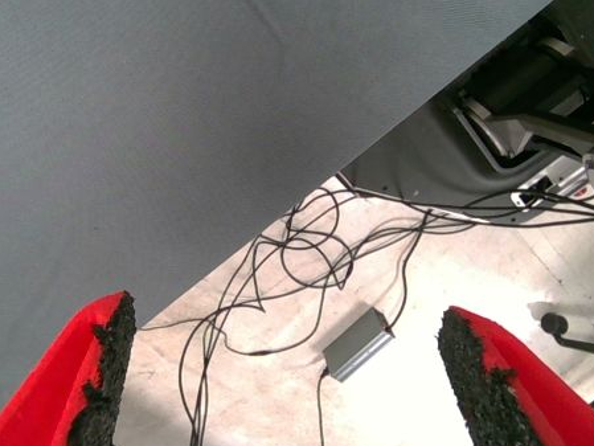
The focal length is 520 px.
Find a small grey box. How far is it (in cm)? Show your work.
Pixel: (361, 340)
Edge pixels: (328, 369), (386, 319)
Size in the image = √((386 − 328)² + (369 − 319)²) = 77 px
Physical size ≈ 22.2 cm
Depth = focal length × physical size / size in the image = 520 × 22.2 / 77 = 149.9 cm
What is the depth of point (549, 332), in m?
1.523
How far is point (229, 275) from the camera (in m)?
1.353
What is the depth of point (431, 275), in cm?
142.7
